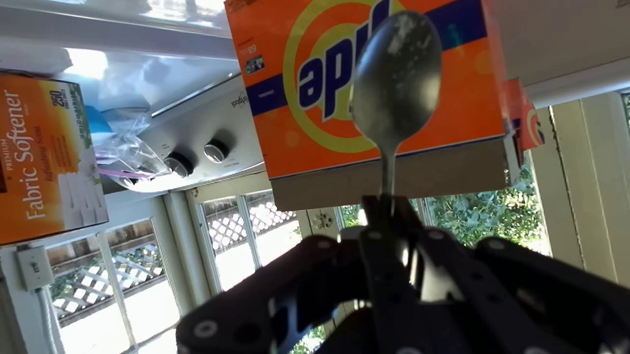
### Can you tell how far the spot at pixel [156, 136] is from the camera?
84.3 centimeters

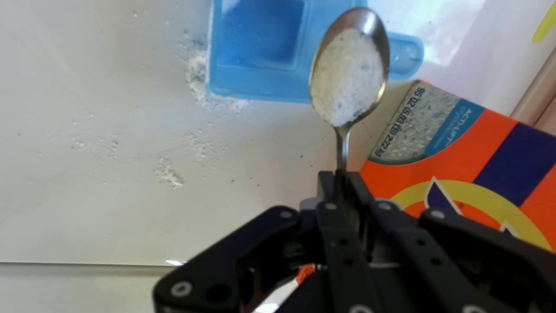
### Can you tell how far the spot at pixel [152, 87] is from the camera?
18.8 centimeters

